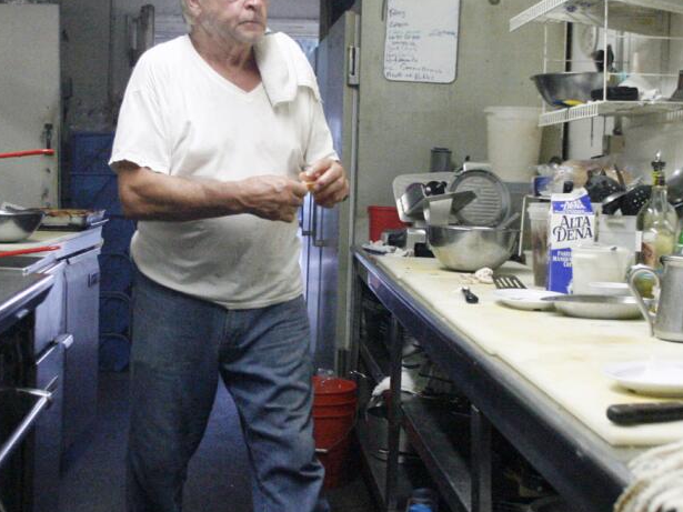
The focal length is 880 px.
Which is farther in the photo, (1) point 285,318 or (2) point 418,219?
(2) point 418,219

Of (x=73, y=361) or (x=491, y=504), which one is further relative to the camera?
(x=73, y=361)

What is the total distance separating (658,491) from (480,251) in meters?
1.84

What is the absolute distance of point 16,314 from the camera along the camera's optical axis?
1.60 meters

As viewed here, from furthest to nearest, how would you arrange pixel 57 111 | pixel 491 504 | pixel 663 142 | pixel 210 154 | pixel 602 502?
pixel 57 111
pixel 663 142
pixel 210 154
pixel 491 504
pixel 602 502

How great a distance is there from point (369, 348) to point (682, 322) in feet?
6.32

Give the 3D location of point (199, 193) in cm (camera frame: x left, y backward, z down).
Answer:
(31, -186, -13)

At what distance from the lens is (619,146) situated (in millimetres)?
3402

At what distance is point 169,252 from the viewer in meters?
2.03

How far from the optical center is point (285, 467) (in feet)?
6.54

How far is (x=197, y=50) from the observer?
2.08 metres

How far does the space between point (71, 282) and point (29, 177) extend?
2.19 metres

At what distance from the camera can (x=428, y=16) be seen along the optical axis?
3901 mm

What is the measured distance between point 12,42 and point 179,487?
3.75 meters

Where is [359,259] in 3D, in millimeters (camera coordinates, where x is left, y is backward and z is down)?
(-56, -3406, 13)

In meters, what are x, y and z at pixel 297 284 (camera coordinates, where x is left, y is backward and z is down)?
(0.11, -2.16, 0.07)

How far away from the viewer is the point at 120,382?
15.8 feet

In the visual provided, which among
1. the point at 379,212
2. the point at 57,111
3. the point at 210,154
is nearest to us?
the point at 210,154

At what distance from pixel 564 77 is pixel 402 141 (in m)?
1.00

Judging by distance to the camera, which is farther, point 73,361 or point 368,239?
point 368,239

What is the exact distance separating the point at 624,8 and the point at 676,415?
7.58ft

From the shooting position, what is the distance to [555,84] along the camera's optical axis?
310 centimetres

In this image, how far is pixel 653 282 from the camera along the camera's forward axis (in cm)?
177
